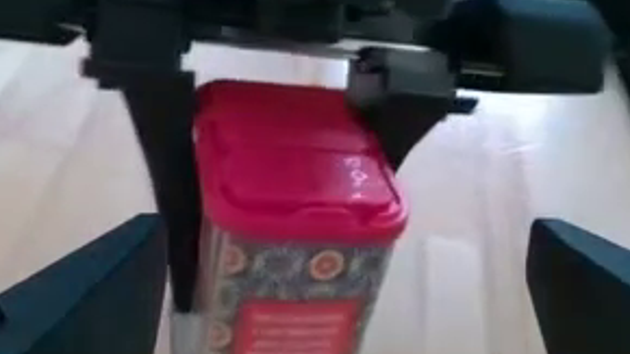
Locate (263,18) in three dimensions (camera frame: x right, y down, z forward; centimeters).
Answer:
(-1.4, -4.3, 18.8)

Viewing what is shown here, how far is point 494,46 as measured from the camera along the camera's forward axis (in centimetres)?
19.9

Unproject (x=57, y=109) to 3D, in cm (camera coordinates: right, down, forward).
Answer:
(-12.7, -3.3, 33.8)

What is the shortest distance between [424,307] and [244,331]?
0.129m

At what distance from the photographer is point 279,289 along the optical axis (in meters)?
0.166

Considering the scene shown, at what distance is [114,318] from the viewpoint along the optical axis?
0.275ft

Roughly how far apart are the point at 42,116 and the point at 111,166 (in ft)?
0.163

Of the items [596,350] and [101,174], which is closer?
[596,350]

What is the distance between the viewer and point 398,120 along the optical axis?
197 mm

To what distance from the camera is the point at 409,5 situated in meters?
0.141

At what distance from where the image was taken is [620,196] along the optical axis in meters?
0.348

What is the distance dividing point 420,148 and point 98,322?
0.287 m

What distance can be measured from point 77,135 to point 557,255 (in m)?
0.274

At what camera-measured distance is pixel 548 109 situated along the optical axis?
39.0 cm

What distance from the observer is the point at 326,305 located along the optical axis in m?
0.173

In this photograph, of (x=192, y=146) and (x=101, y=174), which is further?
(x=101, y=174)

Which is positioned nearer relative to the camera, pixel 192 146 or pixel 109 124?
pixel 192 146

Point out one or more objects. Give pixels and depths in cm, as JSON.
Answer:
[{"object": "tin", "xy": [283, 302], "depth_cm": 16.9}]
